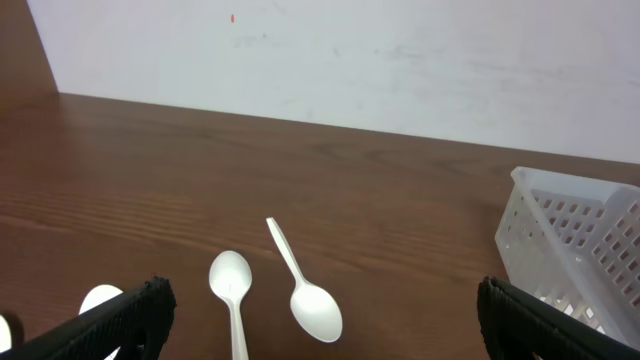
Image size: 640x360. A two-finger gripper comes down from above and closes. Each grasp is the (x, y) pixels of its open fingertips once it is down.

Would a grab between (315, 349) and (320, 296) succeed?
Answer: No

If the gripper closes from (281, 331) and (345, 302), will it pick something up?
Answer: Yes

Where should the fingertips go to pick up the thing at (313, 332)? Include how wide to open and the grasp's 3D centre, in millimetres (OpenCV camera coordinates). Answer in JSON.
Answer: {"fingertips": [[276, 322], [345, 300]], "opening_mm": 63, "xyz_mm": [-8, 110, 274]}

